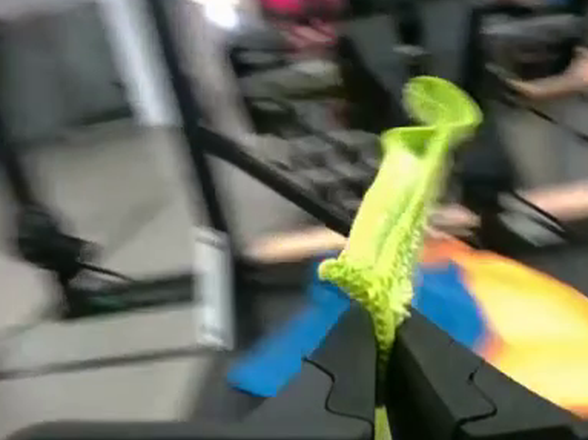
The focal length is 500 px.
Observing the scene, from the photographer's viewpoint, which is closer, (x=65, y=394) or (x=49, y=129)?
(x=65, y=394)

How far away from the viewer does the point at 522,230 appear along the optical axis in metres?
0.645

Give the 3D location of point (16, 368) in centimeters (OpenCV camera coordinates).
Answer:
(-34.6, 18.6, 63.5)

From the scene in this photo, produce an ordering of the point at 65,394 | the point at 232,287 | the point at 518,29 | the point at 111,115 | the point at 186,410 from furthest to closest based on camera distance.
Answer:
the point at 111,115, the point at 232,287, the point at 65,394, the point at 186,410, the point at 518,29

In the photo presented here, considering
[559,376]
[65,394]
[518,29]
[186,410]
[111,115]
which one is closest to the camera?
[518,29]

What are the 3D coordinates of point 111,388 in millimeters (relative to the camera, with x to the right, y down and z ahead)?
(-201, 187, 555)

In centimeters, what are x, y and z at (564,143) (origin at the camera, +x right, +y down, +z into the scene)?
(138.9, -39.5, 246.9)

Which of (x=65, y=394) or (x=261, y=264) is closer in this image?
(x=65, y=394)

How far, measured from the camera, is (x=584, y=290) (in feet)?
1.723

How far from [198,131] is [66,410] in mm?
342

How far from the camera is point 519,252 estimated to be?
627mm

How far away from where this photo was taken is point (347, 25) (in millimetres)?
219

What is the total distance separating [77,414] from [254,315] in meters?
0.219

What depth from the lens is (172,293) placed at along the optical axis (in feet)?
2.316

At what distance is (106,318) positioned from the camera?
0.705 meters

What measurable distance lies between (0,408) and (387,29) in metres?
0.588

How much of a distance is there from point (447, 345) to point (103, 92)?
16.540 feet

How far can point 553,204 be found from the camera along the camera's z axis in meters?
0.704

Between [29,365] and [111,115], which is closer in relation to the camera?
[29,365]

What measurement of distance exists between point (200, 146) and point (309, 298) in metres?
0.231

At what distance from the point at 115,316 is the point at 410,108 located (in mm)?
616

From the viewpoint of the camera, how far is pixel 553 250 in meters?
0.611

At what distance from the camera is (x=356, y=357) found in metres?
0.074
